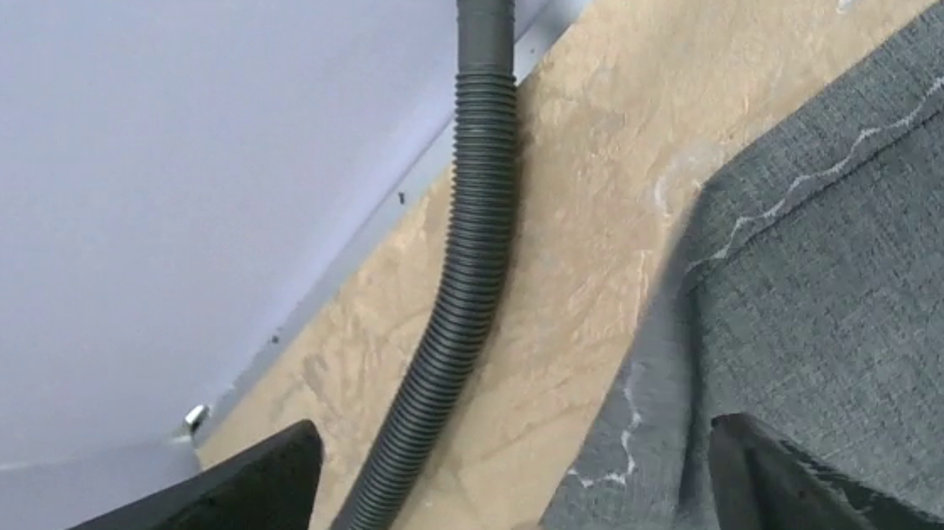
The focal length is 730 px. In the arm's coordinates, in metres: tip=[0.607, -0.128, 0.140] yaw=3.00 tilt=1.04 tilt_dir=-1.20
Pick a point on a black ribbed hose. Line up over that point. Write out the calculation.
Black ribbed hose: at (455, 301)
Where the gripper would land: (762, 388)
Gap right in the picture ≈ -0.120 m
Gap up in the picture ≈ 0.028 m
Picture right, in the arm's axes = (cos(yaw), sin(yaw)) = (cos(3.00), sin(3.00)) = (-0.990, 0.141)
Picture up, in the arm's axes = (-sin(yaw), cos(yaw)) = (-0.141, -0.990)
Move = gap right × picture right + gap up × picture up = -0.120 × (-0.990, 0.141) + 0.028 × (-0.141, -0.990) = (0.115, -0.045) m
Target = tip + move = (0.607, -0.128) + (0.115, -0.045) = (0.722, -0.173) m
Distance to move = √(0.115² + (-0.045)²) = 0.123 m
Lined up before moving (within 0.02 m)? 0.123 ≥ 0.02, so no
